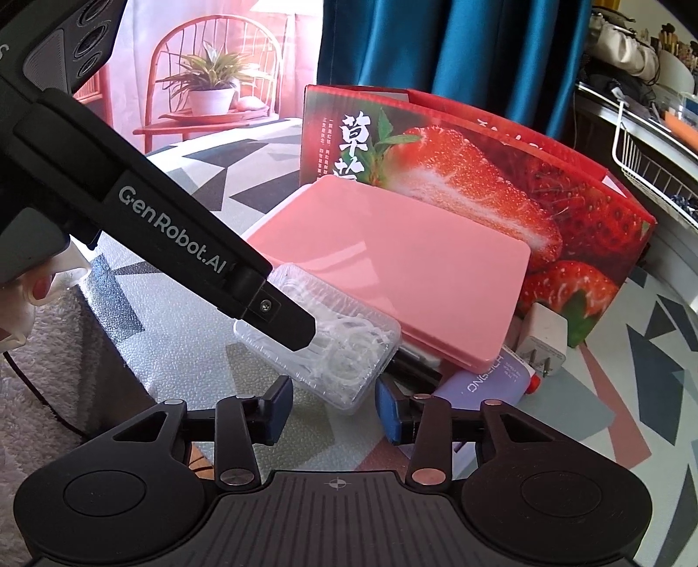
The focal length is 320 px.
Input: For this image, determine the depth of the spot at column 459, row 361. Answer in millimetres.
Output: 162 millimetres
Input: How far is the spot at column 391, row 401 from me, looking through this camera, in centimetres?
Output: 11 centimetres
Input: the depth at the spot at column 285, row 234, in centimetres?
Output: 22 centimetres
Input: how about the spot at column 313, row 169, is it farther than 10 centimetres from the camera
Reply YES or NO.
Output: YES
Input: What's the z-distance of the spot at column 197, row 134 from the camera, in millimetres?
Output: 855 millimetres
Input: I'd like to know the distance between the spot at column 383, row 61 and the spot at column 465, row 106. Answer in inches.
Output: 9 inches
